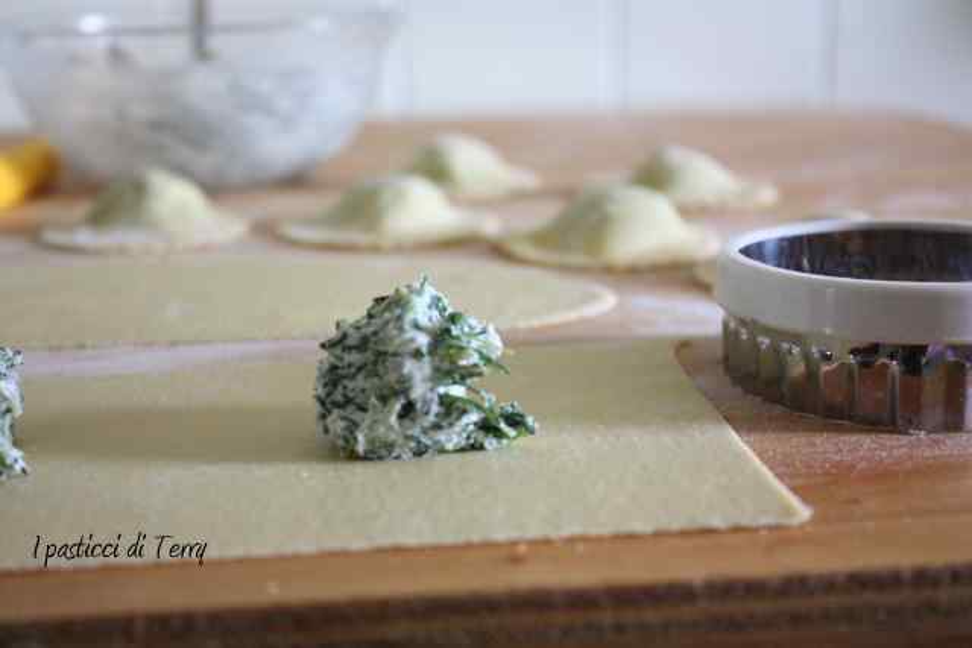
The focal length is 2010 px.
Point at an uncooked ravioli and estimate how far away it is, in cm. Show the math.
Location: (391, 217)
Endpoints: (277, 228), (494, 219)
Apparent size = √((494 - 277)² + (228 - 219)²) = 217 px
Real size ≈ 6.9 cm
Depth = focal length · real size / apparent size = 2010 · 6.9 / 217 = 63.9 cm
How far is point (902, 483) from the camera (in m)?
0.432
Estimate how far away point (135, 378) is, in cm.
49.1
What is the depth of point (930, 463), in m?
0.440
